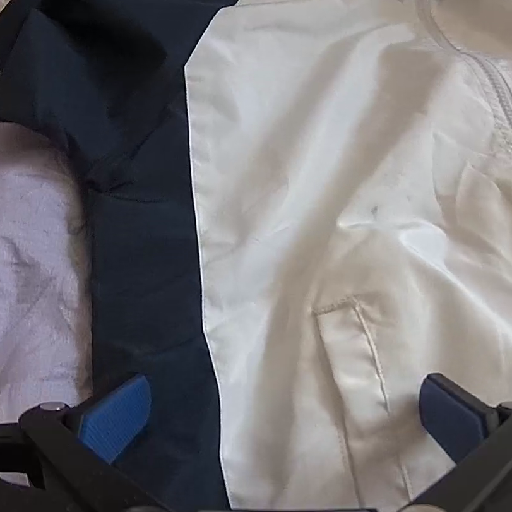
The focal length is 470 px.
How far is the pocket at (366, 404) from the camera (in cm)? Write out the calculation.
Physical span: about 1.8 cm
Endpoints: (342, 411), (388, 399)
Span in the image = sqrt((388 - 342)^2 + (411 - 399)^2) = 48 px
Depth = focal length * physical span / span in the image = 470 * 1.8 / 48 = 17.6 cm
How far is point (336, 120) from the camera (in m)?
0.260
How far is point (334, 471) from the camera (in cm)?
15.8
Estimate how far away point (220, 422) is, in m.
0.166
